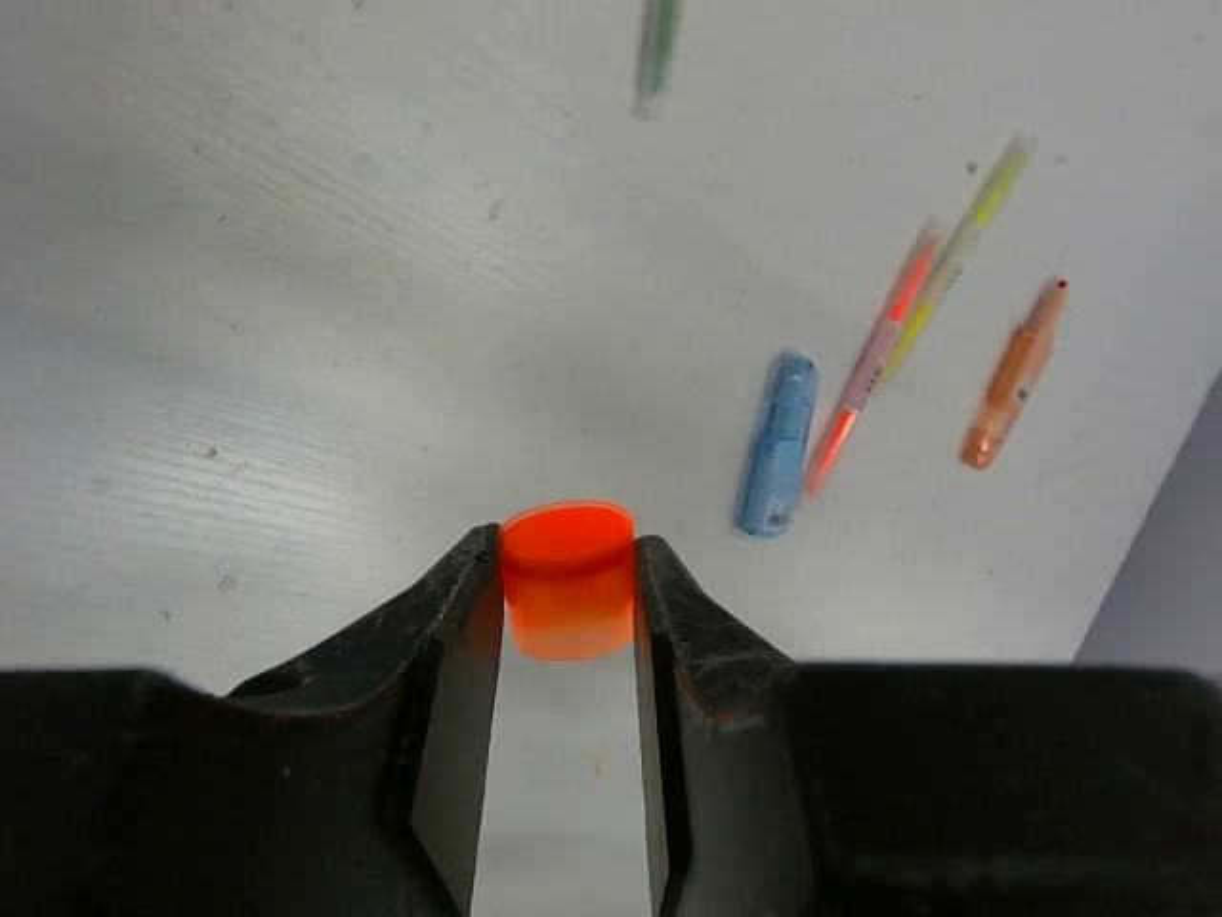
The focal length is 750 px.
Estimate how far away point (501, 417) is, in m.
0.28
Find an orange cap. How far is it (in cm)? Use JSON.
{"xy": [566, 553], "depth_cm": 13.5}
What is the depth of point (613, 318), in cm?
28.8
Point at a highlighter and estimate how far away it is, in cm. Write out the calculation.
Location: (778, 449)
Edge pixels: (762, 538), (798, 354)
Size in the image = √((798 − 762)² + (538 − 354)²) = 187 px
Physical size ≈ 8.6 cm
Distance from the camera = focal length × physical size ÷ size in the image = 750 × 8.6 ÷ 187 = 34.5 cm
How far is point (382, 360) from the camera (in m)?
0.25
